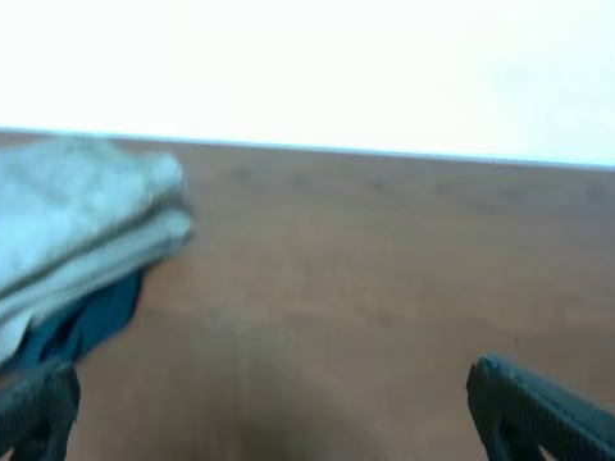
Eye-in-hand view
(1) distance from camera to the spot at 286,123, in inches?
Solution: The camera is 24.6 inches from the spot at 286,123.
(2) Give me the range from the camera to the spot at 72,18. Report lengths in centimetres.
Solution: It's roughly 51.6 centimetres from the lens.
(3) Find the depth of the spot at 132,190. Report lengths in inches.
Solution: 14.7 inches.
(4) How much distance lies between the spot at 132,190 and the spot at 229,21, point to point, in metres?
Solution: About 0.290 metres.
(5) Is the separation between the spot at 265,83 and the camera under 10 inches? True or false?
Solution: False
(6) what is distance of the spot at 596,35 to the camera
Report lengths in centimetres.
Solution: Its depth is about 57.8 centimetres.
